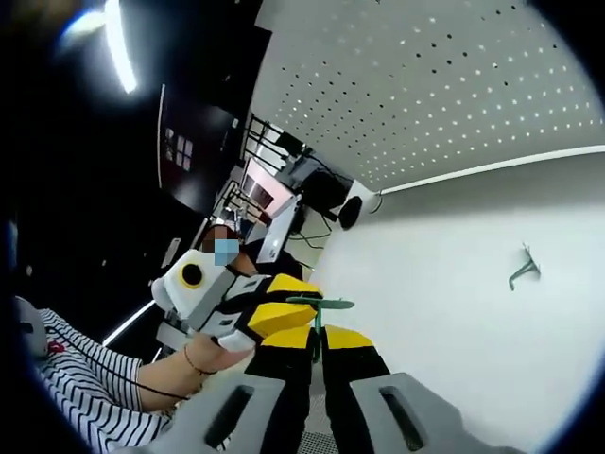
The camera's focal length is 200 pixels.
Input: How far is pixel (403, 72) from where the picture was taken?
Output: 17 centimetres
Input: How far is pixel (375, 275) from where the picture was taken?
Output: 36 centimetres
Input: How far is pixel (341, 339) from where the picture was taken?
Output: 9 centimetres
